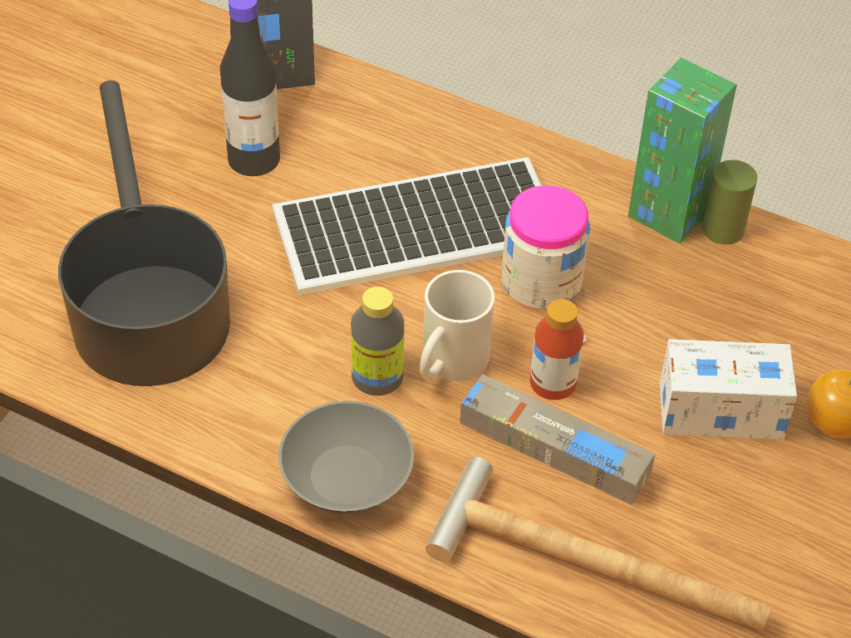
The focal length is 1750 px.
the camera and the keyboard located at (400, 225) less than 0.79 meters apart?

no

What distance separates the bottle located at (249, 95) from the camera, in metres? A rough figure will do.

1.9 meters

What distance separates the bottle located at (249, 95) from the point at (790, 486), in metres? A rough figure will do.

0.7 meters

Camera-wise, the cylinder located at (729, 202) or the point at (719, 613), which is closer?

the point at (719, 613)

